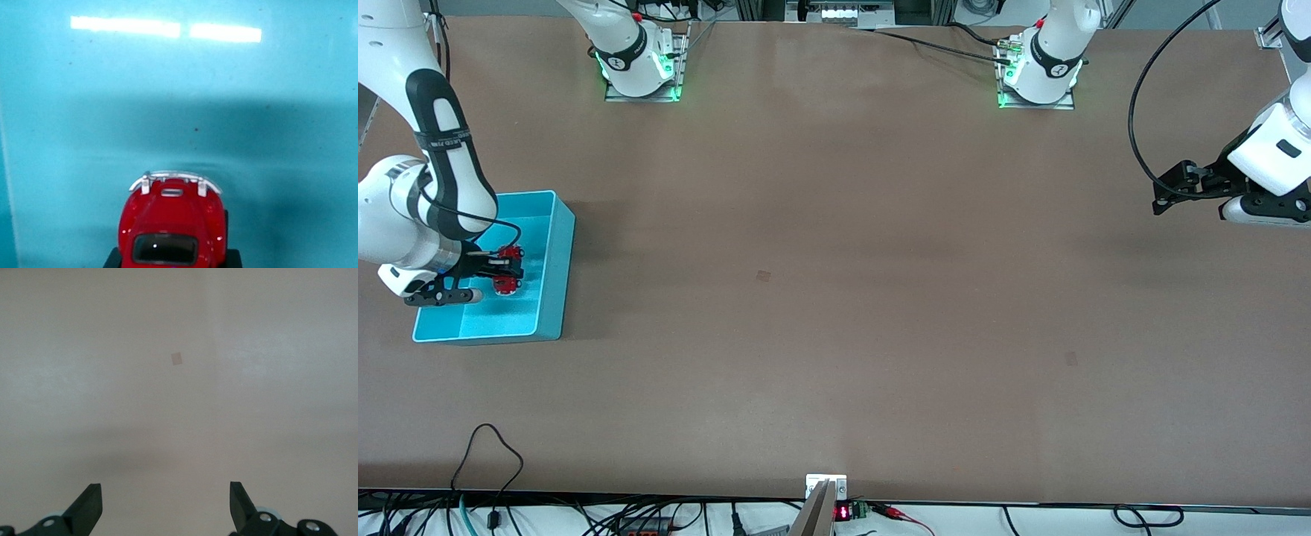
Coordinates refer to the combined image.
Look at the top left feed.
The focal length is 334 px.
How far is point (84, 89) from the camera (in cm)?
18.0
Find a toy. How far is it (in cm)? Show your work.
Position in the image: (173, 250)
Edges: (122, 261), (224, 261)
Apparent size = 224 - 122 = 102 px
Physical size ≈ 4.1 cm
Depth = focal length × physical size / apparent size = 334 × 4.1 / 102 = 13.4 cm
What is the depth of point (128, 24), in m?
0.172
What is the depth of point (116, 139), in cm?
18.6
